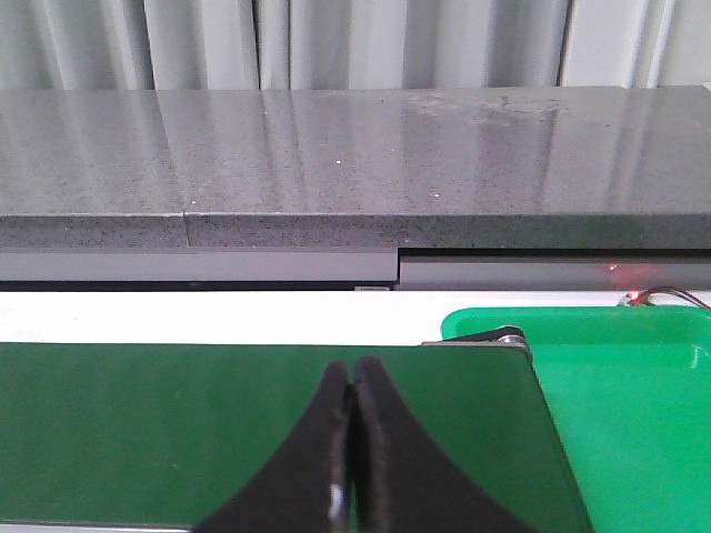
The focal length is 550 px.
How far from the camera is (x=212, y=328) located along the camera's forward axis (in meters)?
0.549

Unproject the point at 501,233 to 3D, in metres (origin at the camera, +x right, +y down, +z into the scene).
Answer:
(0.155, -0.021, 0.566)

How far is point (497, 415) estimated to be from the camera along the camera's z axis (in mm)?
341

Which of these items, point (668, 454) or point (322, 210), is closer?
point (668, 454)

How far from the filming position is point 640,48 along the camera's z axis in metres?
1.056

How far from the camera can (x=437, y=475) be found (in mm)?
71

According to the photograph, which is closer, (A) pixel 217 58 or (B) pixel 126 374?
(B) pixel 126 374

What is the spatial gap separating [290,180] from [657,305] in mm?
406

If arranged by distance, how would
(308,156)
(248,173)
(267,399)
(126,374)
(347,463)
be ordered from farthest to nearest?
(308,156) → (248,173) → (126,374) → (267,399) → (347,463)

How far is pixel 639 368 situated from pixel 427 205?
9.75 inches

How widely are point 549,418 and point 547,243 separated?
0.268 m

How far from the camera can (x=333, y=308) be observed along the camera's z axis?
57.5 centimetres

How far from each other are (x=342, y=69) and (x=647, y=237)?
29.54 inches

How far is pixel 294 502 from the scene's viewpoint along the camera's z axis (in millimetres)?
65

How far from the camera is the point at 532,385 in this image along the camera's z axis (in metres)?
0.364

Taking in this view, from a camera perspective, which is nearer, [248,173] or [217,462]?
[217,462]

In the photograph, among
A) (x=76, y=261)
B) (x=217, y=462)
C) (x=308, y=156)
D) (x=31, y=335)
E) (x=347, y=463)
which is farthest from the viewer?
(x=308, y=156)

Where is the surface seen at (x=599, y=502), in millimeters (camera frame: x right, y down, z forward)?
(164, 165, 365)

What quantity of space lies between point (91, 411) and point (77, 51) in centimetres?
100.1

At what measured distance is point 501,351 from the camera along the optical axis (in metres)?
0.396

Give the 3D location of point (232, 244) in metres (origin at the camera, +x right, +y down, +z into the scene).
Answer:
(-0.126, -0.009, 0.580)

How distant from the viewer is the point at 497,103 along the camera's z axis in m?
0.978

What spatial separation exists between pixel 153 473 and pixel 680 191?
0.588m
